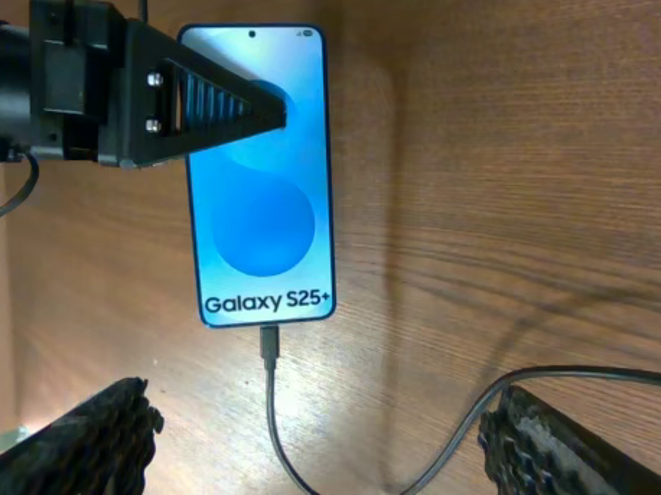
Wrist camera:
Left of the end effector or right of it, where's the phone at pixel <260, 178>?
Confirmed: left.
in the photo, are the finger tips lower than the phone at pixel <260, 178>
Yes.
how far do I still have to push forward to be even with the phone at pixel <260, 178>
0.162 metres along the approach axis.
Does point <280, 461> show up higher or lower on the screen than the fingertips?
In the photo, point <280, 461> appears lower than the fingertips.
